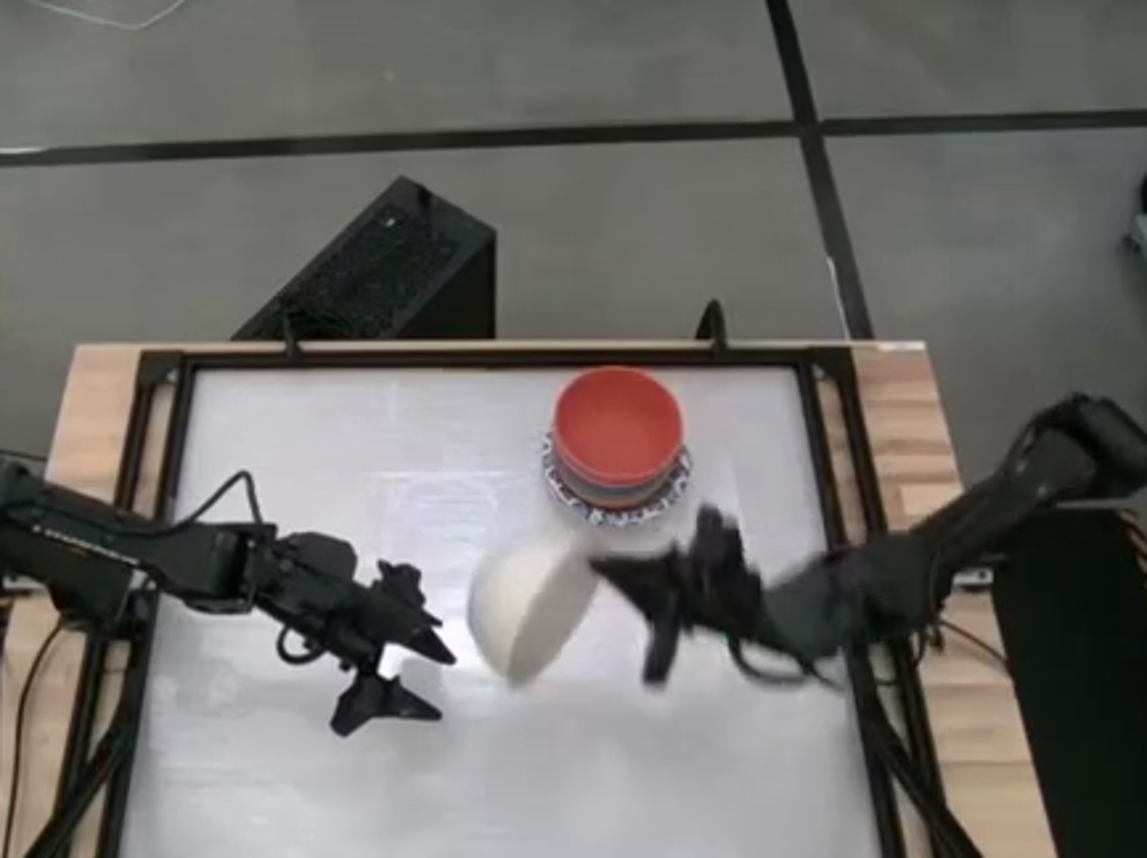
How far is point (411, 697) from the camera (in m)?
0.79
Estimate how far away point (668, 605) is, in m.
0.72
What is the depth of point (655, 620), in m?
0.73
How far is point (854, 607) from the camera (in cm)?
62.2
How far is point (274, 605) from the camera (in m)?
0.77
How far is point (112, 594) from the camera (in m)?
0.91
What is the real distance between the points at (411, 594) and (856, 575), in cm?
37.6
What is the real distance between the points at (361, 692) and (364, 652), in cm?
5.7
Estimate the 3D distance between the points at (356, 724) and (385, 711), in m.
0.05
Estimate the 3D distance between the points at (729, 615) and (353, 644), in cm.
33.9
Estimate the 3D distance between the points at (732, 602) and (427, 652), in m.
0.34
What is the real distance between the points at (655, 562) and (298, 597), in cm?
31.2
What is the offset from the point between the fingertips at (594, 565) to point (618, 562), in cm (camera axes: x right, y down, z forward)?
2.0, -0.3, -0.9
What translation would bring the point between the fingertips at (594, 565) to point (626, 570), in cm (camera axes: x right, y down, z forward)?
2.7, 0.4, -0.9
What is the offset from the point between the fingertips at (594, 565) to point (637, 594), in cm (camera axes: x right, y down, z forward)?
3.5, 2.4, -1.9
